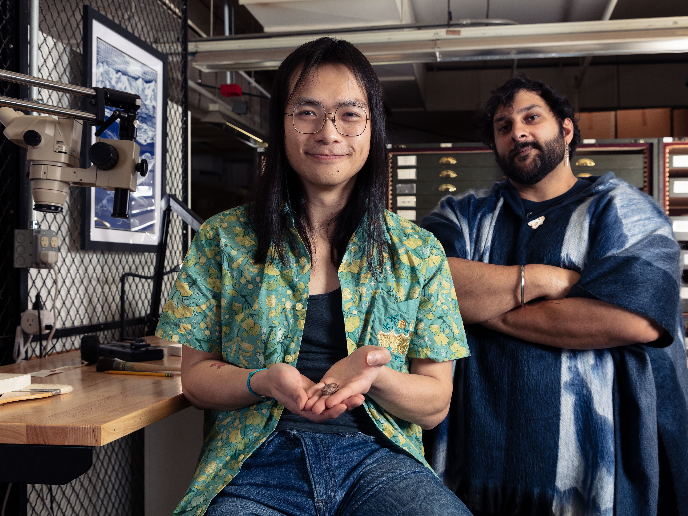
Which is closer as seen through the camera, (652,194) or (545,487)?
(545,487)

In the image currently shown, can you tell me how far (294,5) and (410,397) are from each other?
10.6 feet

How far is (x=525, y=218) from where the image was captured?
146 cm

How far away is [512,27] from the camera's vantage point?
9.73 ft

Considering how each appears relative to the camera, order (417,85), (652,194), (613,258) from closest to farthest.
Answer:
(613,258) → (652,194) → (417,85)

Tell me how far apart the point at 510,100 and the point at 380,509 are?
1128 mm

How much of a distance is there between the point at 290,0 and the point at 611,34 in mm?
1903

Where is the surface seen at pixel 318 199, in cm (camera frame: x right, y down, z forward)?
(-5, -12, 118)

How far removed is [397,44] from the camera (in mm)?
3040

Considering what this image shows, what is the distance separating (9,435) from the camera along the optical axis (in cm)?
93

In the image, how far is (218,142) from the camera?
7.76 m

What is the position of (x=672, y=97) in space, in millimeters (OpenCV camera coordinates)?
(3563, -1740, 5950)

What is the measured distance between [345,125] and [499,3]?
155 inches

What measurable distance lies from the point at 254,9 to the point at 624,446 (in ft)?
11.0

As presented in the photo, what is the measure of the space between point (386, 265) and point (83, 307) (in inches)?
57.2

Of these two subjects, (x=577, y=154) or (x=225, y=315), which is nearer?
(x=225, y=315)

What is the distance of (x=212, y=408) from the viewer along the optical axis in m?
1.06

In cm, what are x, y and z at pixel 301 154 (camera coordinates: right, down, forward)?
(-8, -20, 108)

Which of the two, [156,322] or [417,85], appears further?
[417,85]

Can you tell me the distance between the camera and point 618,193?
53.8 inches

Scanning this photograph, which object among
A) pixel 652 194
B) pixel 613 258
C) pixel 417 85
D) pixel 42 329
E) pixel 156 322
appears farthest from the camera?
pixel 417 85

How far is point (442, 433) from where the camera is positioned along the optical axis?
1395mm

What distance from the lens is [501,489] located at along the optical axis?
53.3 inches
